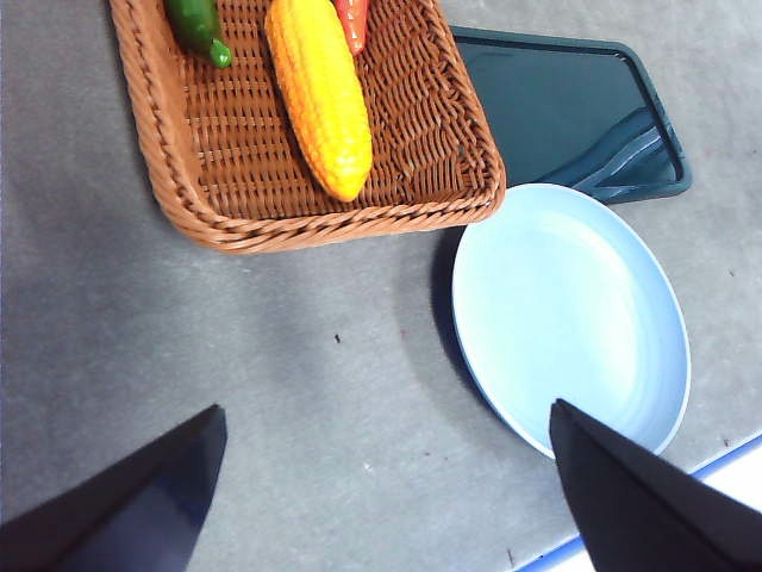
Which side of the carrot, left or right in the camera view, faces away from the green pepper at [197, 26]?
right
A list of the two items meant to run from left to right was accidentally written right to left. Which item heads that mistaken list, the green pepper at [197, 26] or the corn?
the corn
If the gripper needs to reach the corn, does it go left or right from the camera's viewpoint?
left
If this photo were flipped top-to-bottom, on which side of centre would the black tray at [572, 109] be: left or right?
right
